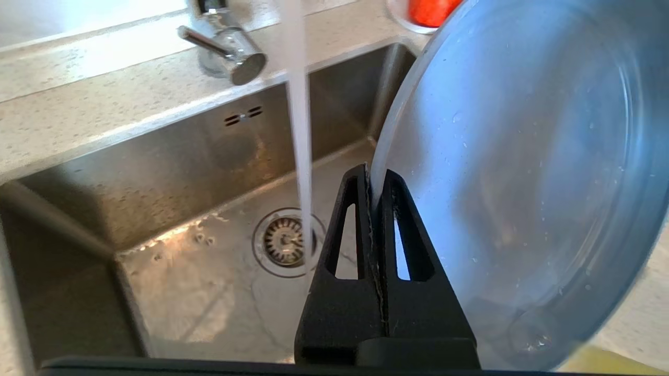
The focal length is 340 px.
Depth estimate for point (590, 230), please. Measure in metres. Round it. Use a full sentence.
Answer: Looking through the camera, point (590, 230) is about 0.20 metres away.
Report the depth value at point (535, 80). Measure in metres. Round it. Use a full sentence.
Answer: In this image, the depth of point (535, 80) is roughly 0.17 metres.
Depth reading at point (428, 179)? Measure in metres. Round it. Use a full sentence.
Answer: Seen from the camera, point (428, 179) lies at a depth of 0.16 metres.
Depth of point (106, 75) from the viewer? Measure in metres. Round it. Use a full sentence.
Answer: Along the camera's viewing axis, point (106, 75) is 0.39 metres out.
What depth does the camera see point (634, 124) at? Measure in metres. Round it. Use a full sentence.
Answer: The distance between the lens and point (634, 124) is 0.19 metres.
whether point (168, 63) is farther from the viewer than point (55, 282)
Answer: Yes
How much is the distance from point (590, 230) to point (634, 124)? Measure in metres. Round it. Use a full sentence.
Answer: A straight line from point (590, 230) to point (634, 124) would be 0.06 metres long.
